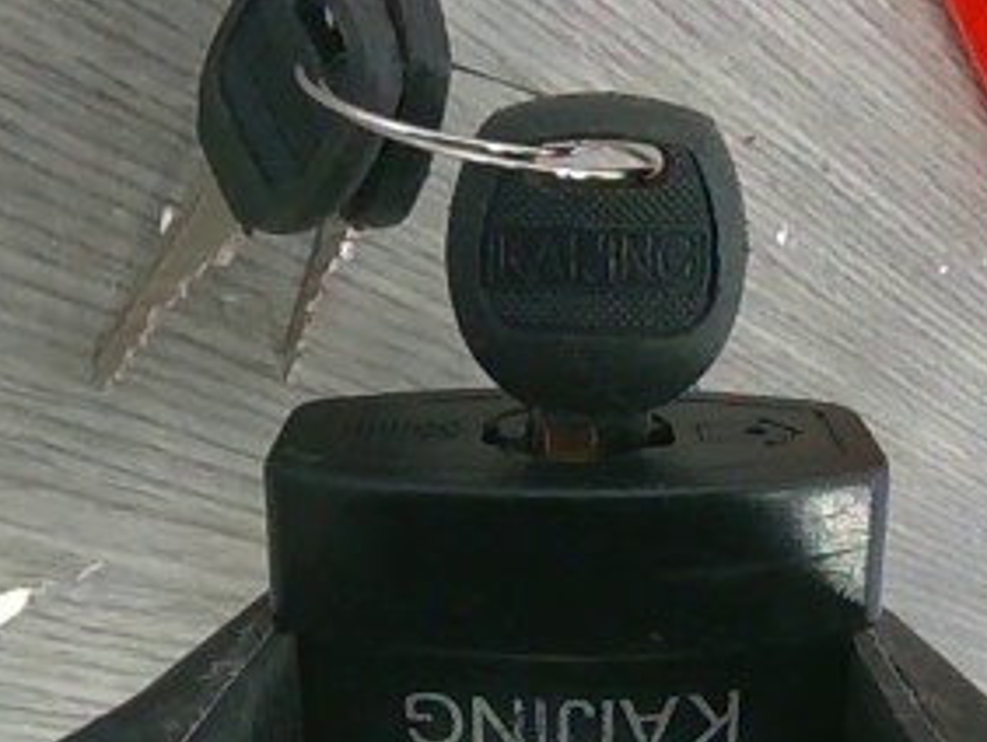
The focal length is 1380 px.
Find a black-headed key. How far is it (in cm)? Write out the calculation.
Location: (596, 292)
Endpoints: (596, 96), (596, 421)
Size in pixels = 421 - 96 = 325 px
True size ≈ 2.8 cm
Depth = focal length · true size / size in pixels = 1380 · 2.8 / 325 = 11.9 cm
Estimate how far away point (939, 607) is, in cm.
31.6
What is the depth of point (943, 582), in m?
0.312
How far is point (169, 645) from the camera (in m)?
0.198
